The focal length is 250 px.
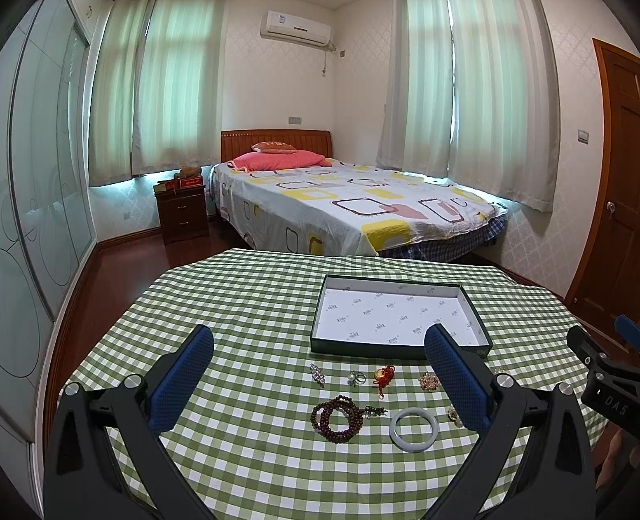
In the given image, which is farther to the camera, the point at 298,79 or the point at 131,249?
the point at 298,79

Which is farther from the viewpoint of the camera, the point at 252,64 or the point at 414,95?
the point at 252,64

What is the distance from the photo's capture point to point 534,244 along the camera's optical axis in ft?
4.431

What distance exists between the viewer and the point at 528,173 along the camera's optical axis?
3.997 ft

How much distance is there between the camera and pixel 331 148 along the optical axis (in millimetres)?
3001

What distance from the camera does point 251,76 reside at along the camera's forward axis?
2.128 meters

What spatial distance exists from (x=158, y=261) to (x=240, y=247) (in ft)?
2.291

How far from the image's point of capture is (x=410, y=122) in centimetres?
186.9

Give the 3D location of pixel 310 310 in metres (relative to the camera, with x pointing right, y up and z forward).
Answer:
(-0.020, -0.103, 0.518)

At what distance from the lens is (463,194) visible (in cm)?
156.6

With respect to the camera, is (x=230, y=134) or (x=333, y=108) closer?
(x=230, y=134)

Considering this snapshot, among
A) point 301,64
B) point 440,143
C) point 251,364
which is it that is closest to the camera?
point 251,364

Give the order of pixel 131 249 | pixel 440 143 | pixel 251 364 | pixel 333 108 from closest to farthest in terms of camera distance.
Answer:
pixel 251 364, pixel 440 143, pixel 131 249, pixel 333 108

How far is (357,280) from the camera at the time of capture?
0.572 m

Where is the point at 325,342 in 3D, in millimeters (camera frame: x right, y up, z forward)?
(9, -131, 390)

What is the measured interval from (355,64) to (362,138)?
94.8cm

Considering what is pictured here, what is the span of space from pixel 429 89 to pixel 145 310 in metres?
2.316

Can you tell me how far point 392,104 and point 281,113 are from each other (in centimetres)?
127.7

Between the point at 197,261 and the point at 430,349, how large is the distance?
1924 mm

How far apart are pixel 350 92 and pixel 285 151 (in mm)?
1135

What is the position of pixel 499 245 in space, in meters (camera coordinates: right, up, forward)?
(1.385, 0.107, 1.602)

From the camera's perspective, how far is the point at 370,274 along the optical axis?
64.8cm

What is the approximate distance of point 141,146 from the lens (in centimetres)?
169.7
